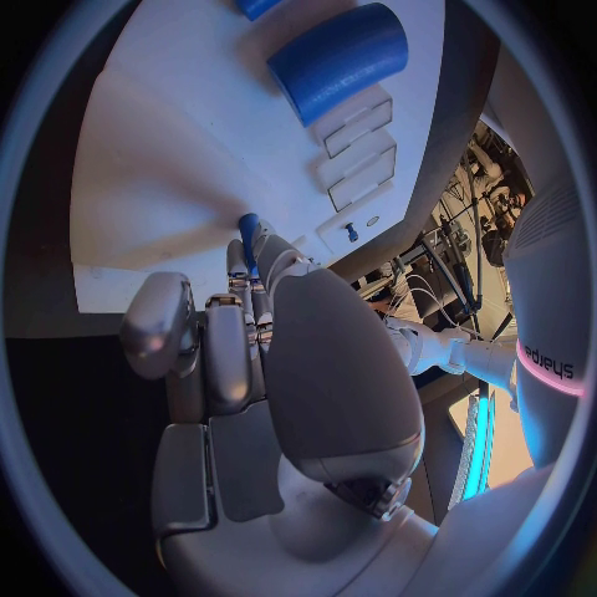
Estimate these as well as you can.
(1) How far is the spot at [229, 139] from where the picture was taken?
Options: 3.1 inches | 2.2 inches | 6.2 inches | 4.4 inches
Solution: 3.1 inches
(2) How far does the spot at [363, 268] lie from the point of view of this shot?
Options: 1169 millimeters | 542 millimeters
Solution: 542 millimeters
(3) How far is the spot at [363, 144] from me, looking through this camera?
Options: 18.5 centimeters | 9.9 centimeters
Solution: 9.9 centimeters
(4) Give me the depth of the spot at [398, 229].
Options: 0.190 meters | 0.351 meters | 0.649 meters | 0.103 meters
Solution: 0.351 meters
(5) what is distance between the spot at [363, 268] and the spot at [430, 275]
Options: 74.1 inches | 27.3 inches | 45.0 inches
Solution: 45.0 inches
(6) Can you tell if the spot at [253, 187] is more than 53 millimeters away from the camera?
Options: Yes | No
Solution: Yes
